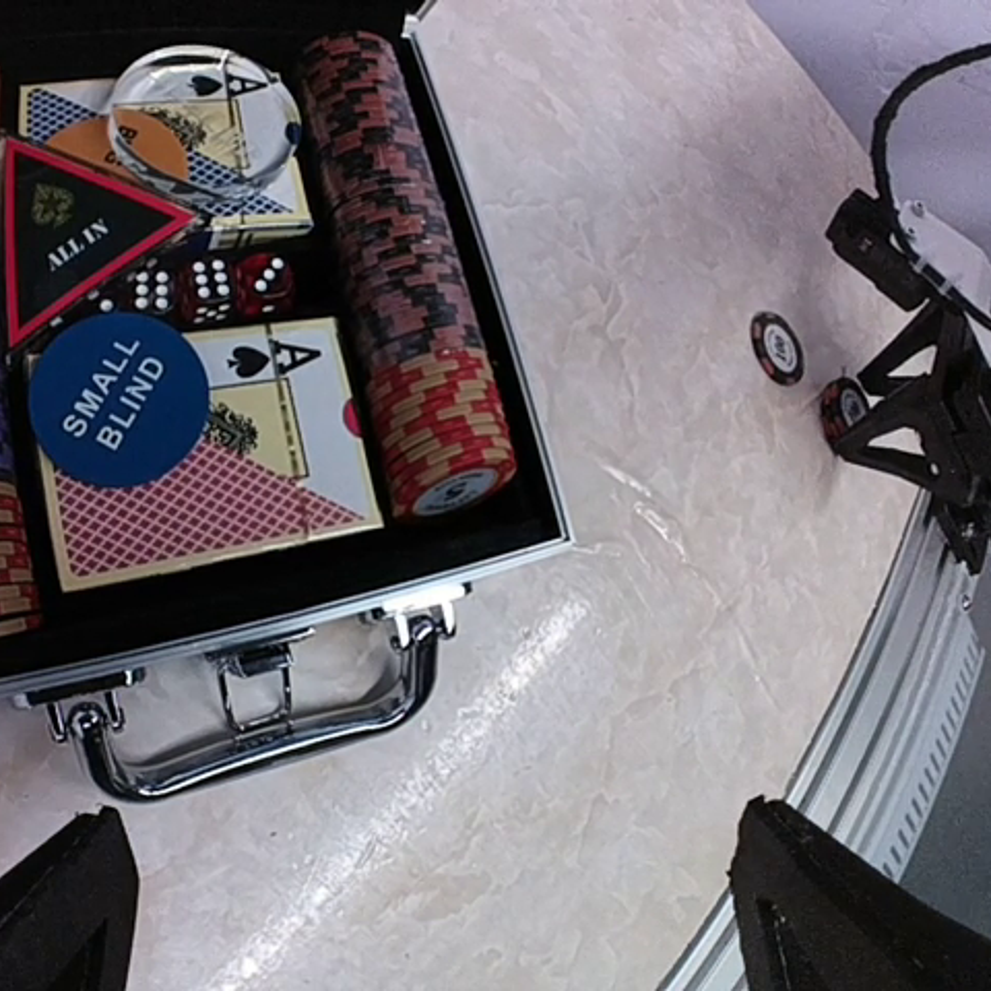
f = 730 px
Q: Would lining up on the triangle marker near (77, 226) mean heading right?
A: no
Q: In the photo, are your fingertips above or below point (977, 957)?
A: above
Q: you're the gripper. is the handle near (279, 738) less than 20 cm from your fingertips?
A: yes
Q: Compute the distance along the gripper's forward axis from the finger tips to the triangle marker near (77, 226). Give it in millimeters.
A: 124 mm
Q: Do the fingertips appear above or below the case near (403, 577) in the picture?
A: below
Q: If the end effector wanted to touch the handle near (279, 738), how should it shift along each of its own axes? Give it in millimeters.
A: left by 42 mm, down by 63 mm, forward by 86 mm
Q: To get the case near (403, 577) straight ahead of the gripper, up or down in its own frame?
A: down
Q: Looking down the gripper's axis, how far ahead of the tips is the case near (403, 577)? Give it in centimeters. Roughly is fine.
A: 11 cm
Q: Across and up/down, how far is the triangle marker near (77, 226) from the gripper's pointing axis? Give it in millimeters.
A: left by 93 mm, up by 77 mm
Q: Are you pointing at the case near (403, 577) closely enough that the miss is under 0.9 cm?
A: no
